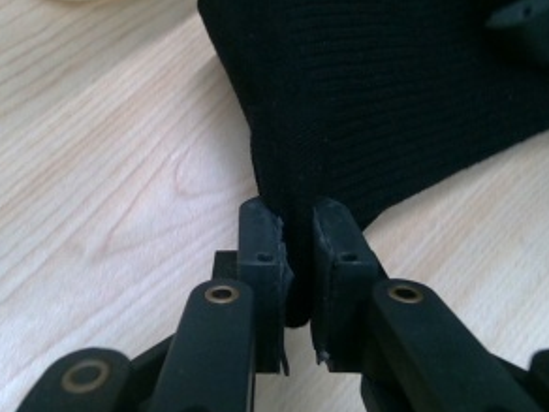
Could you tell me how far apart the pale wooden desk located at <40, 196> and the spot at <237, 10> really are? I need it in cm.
8.0 centimetres
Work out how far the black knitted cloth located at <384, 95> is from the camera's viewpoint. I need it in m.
0.122 metres
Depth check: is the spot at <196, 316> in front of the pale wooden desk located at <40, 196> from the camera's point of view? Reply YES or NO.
YES
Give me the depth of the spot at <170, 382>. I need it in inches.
2.0 inches
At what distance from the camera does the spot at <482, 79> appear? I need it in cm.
14.3 centimetres
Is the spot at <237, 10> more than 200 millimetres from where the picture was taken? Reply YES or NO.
NO
